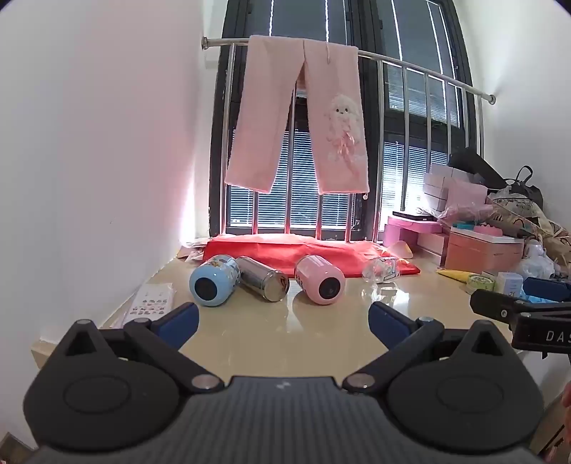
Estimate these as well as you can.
Depth estimate for the red cloth seen at (267, 252), please. Give it in mm. Write "N/A" for anything that's not in the picture.
814 millimeters
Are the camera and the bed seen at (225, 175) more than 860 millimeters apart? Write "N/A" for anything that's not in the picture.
N/A
Find the pink cup and give the pixel. Write "N/A" for anything that's not in the picture.
(319, 283)
What distance is the spot at (169, 30) from the camera at in mm?
510 millimeters
Which is the far one, the spot at (468, 124) or the spot at (314, 415)?
the spot at (468, 124)
Give the pixel coordinates of the blue cup. Write "N/A" for anything that's not in the picture.
(212, 282)
